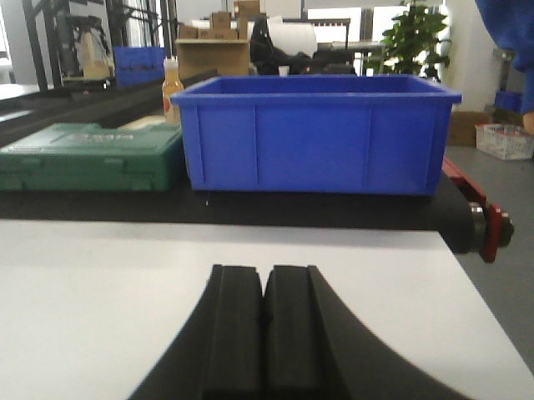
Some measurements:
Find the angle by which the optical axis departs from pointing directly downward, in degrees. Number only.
68

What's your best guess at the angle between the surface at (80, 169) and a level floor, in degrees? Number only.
85

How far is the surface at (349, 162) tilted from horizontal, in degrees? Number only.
88

